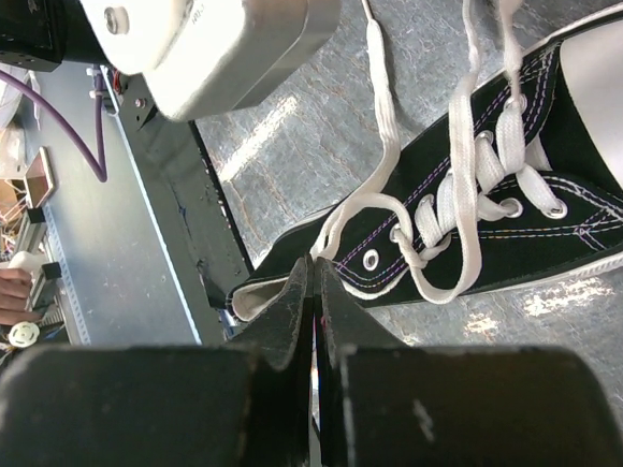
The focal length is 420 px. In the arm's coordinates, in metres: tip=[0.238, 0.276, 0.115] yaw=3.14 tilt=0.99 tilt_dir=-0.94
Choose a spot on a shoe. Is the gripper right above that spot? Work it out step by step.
Shoe: pixel (539, 177)
Spot straight below the gripper: (384, 247)
Error right in the picture ~ 0.057 m
Error up in the picture ~ 0.032 m
Picture right, in the arm's axes = (cos(yaw), sin(yaw)) = (cos(3.14), sin(3.14)) = (-1.000, 0.002)
Picture up, in the arm's axes = (-sin(yaw), cos(yaw)) = (-0.002, -1.000)
Move = error right * picture right + error up * picture up = 0.057 * (-1.000, 0.002) + 0.032 * (-0.002, -1.000) = (-0.057, -0.032) m
New position = tip + move = (0.238, 0.276) + (-0.057, -0.032) = (0.181, 0.244) m
Distance to move = sqrt((-0.057)**2 + (-0.032)**2) = 0.065 m
Lined up (within 0.02 m)? 0.065 >= 0.02, so no
